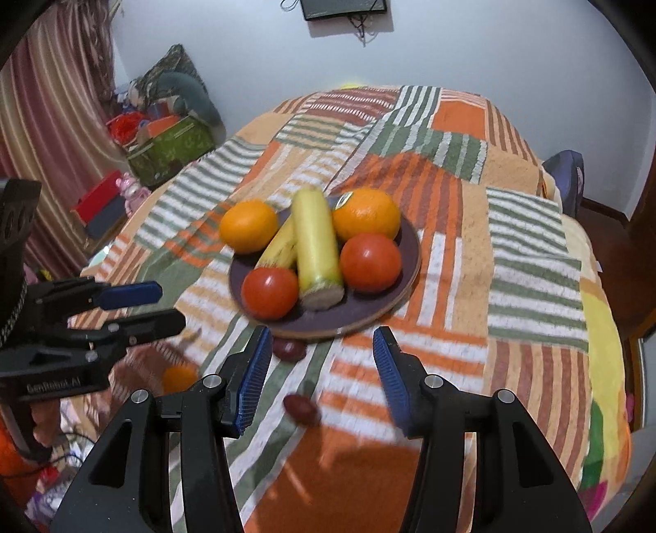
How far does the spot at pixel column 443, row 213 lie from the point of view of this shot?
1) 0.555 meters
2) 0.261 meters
2
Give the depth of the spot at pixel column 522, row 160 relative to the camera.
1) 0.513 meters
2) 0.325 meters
2
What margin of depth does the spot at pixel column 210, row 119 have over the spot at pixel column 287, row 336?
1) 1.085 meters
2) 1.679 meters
1
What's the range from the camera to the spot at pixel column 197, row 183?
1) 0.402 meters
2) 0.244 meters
1
